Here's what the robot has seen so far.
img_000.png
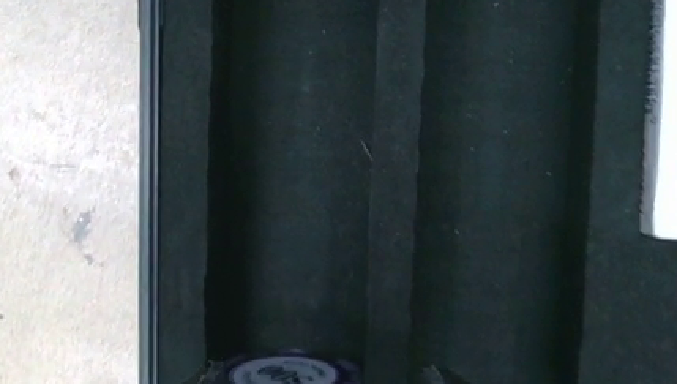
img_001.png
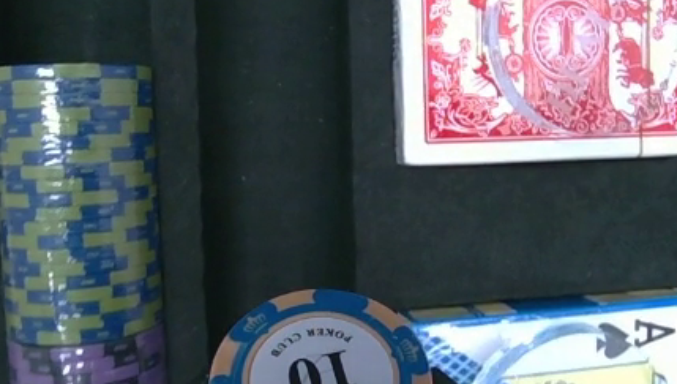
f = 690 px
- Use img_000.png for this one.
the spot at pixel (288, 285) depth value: 190 mm
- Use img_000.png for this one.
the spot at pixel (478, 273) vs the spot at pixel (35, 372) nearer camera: the spot at pixel (478, 273)
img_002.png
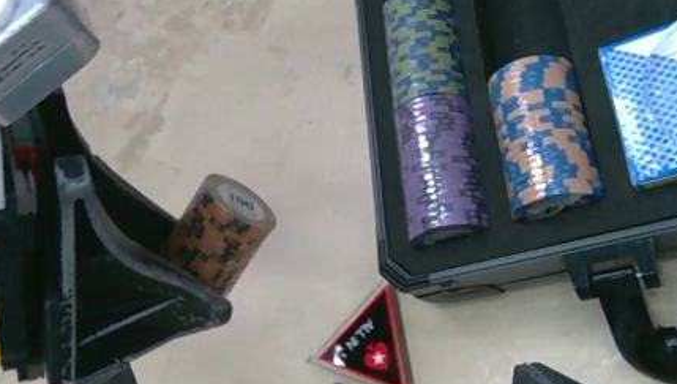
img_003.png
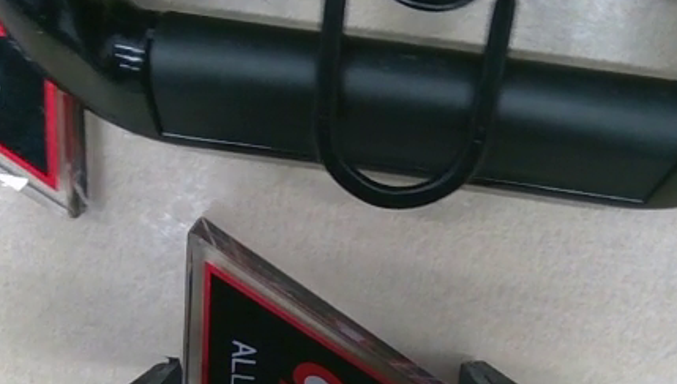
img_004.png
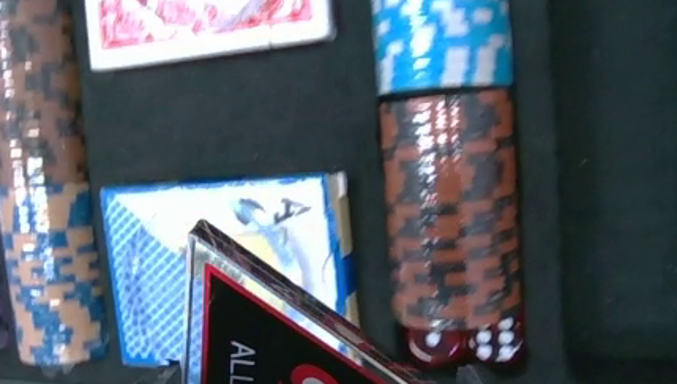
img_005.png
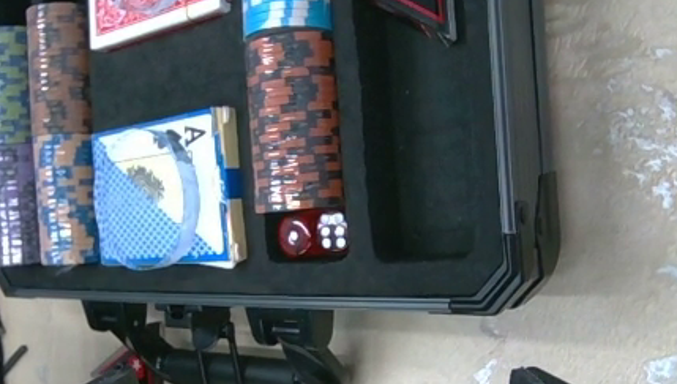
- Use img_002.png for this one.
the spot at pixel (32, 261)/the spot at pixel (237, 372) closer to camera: the spot at pixel (32, 261)
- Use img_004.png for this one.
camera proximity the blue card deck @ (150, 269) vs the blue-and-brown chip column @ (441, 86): the blue-and-brown chip column
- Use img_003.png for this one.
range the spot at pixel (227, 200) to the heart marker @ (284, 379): 40 mm
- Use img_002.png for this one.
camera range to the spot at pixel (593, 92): 304 mm
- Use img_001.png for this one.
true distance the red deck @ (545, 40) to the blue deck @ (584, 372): 93 mm
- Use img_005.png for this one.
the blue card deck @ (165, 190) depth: 300 mm
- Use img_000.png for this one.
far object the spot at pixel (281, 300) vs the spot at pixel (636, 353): the spot at pixel (281, 300)
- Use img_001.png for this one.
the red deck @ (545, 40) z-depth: 186 mm
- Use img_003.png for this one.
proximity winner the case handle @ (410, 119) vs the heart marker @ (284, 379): the case handle
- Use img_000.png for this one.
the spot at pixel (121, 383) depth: 227 mm
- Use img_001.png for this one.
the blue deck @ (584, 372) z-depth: 192 mm
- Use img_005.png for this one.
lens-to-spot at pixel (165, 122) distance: 307 mm
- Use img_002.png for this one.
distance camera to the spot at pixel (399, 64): 349 mm
